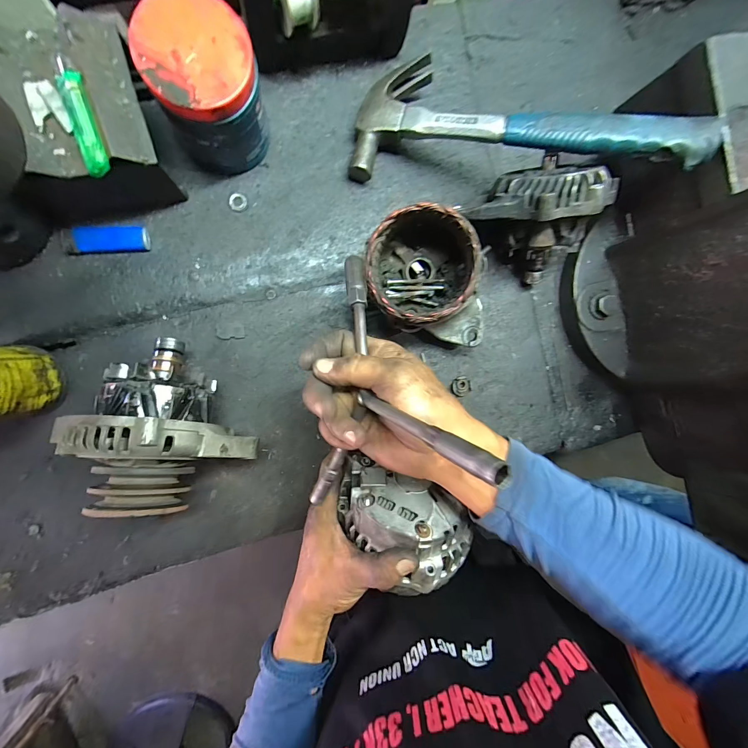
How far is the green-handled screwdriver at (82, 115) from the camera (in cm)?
26.2
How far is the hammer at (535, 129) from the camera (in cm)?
32.9
